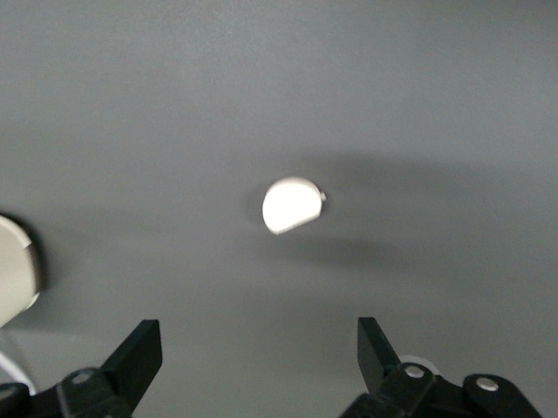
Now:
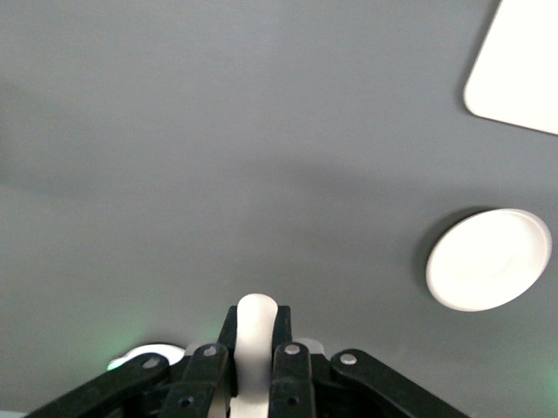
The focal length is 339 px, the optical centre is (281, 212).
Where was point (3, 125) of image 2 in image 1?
[88, 280]
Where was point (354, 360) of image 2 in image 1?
on the gripper
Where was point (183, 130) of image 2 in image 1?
[281, 271]
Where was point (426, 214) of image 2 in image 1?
out of view
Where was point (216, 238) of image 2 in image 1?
[321, 380]
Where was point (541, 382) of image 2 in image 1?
out of view
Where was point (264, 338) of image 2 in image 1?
moved
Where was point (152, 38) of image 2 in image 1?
[243, 179]
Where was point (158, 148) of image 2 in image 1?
[252, 292]
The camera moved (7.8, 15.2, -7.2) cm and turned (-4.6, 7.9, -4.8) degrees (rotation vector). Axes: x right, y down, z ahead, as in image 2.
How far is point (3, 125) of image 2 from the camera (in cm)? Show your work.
Same point in image 1: (88, 280)
Lens distortion: small
Without the rotation = (88, 280) rotated by (4.6, -7.9, 4.8) degrees = (19, 237)
Parallax in y = 237 - 125 = 112 px
Pixels from centre = 237 - 212 = 25 px
Depth = (focal length * move down - pixels from centre * move ahead) / parallax = (339 * 15.2 - 25 * (-7.2)) / 112 = (5152.8 - (-180)) / 112 = 5332.8 / 112 = 47.6 cm
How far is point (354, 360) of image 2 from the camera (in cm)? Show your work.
Same point in image 1: it moves with the camera, so can't triangulate
Depth by eye: about 10.8 cm
